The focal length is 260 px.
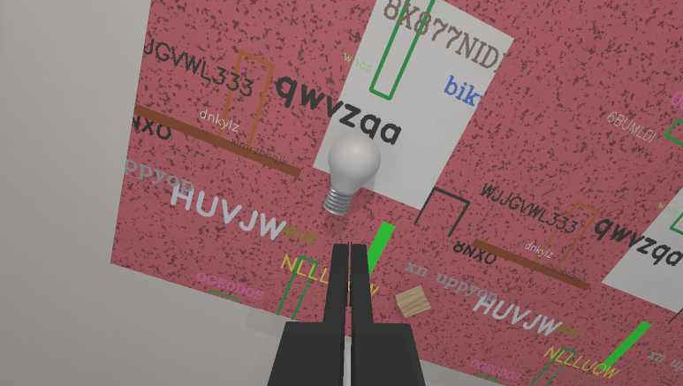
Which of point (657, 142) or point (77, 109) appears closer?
point (657, 142)

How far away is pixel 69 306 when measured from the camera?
1.24 metres

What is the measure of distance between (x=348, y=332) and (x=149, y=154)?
325 millimetres

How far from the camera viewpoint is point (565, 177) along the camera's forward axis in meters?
0.28

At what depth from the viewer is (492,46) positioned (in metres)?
0.24

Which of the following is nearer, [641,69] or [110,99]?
[641,69]

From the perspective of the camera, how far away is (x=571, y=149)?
0.27 m

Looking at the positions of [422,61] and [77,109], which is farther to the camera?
[77,109]

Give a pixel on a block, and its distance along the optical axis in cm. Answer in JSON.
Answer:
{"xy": [413, 301], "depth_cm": 32.2}

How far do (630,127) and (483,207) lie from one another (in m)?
0.17

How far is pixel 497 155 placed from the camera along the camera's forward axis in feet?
0.90

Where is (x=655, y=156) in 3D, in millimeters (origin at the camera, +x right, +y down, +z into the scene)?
(347, -40, 268)

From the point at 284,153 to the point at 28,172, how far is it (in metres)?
1.34

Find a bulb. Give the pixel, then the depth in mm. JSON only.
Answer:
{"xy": [350, 169], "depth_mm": 231}

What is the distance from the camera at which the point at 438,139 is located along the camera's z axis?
269mm

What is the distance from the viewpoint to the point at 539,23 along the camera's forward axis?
0.23 m

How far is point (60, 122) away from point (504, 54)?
1365 millimetres

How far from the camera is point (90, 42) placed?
0.88 meters

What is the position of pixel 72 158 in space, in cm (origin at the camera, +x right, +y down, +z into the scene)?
(-99.2, -12.8, 101.1)
